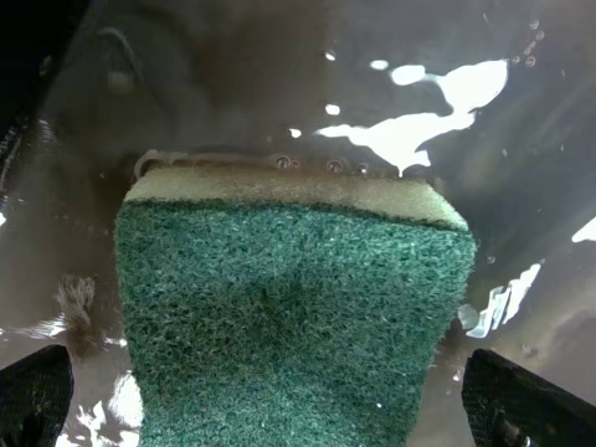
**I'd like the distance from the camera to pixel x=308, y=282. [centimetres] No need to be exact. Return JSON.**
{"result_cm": 8}

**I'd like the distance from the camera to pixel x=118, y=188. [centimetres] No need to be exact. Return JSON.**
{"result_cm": 9}

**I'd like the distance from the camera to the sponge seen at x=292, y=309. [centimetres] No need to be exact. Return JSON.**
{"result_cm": 8}

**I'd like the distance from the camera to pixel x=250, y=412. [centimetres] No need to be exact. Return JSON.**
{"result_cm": 9}

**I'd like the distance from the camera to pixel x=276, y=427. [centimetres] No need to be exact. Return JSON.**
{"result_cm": 9}

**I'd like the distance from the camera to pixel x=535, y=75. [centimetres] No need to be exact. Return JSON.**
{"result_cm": 9}

